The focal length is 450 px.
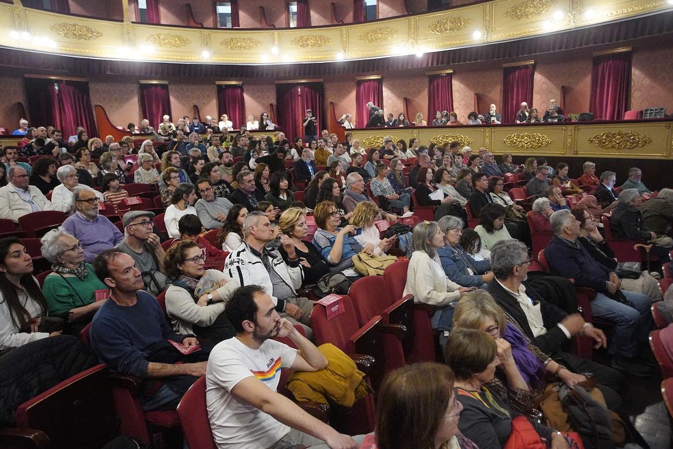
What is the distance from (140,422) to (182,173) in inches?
160

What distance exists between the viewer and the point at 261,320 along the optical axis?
1.62 metres

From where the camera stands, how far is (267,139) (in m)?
9.94

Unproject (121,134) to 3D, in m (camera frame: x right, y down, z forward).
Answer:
(-5.41, -2.26, 11.34)

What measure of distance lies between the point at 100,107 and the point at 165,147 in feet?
10.5

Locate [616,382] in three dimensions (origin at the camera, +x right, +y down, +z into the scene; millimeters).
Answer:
(1359, 769, 2163)

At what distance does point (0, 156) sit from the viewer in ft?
21.0

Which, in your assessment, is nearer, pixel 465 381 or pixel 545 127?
pixel 465 381

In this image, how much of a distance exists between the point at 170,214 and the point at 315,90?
1109cm

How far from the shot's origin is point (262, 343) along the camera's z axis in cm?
171

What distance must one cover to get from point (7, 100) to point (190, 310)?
11370 mm

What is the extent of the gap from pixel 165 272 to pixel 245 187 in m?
2.59

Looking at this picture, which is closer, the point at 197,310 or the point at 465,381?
the point at 465,381

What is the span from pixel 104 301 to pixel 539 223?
3.95 meters

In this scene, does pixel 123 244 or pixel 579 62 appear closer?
pixel 123 244

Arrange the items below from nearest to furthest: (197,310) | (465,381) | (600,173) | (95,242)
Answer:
(465,381), (197,310), (95,242), (600,173)

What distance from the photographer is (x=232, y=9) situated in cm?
1371

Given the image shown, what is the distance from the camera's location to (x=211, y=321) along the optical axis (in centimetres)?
225

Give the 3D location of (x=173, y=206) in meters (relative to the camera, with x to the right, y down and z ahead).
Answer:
(-1.45, -0.16, 4.01)

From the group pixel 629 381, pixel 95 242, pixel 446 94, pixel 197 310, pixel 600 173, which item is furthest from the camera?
pixel 446 94

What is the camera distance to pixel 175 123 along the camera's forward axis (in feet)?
43.7

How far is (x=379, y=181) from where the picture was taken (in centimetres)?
611

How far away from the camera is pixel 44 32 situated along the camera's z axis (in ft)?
33.1
